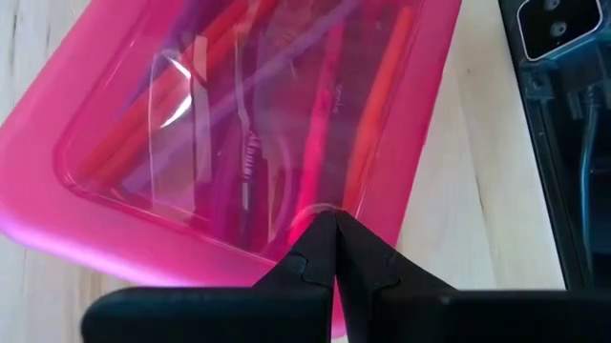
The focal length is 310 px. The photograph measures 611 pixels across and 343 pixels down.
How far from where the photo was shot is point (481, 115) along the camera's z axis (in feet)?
0.67

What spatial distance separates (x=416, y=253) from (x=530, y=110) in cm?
13.3

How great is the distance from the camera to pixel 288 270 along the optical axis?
2.54 inches

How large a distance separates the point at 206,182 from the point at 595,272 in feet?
0.82

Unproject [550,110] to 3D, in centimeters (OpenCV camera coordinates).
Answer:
(16.4, -4.4, 20.7)

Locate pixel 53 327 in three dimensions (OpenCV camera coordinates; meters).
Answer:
(-0.109, 0.066, 0.132)

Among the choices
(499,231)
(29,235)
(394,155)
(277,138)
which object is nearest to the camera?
(29,235)

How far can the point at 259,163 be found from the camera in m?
0.16

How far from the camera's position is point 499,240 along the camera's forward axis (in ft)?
0.64

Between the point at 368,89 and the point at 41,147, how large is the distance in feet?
0.50

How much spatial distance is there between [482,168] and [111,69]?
213 mm

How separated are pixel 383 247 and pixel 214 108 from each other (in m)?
0.12

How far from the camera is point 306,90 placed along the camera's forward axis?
178 mm

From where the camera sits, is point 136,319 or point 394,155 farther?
point 394,155

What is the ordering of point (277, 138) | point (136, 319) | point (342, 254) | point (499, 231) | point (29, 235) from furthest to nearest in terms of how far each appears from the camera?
1. point (499, 231)
2. point (277, 138)
3. point (29, 235)
4. point (342, 254)
5. point (136, 319)

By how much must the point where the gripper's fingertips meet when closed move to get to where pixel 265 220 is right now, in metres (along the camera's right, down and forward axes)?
(-0.031, 0.004, 0.045)

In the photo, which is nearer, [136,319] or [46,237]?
[136,319]

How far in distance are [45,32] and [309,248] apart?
0.567 feet

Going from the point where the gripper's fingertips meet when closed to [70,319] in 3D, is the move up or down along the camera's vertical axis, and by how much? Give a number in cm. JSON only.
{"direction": "down", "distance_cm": 4.4}

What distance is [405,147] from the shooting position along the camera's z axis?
14.6cm

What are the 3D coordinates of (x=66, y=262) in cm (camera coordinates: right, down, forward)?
(-10.8, 3.9, 13.7)

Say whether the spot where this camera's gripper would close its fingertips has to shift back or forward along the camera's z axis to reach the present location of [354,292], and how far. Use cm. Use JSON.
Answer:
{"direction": "back", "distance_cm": 3.5}

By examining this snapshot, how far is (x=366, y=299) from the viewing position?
6.6cm

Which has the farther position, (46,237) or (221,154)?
(221,154)

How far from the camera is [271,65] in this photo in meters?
0.18

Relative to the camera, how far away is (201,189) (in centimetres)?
15.5

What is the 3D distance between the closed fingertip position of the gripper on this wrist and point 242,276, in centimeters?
3.8
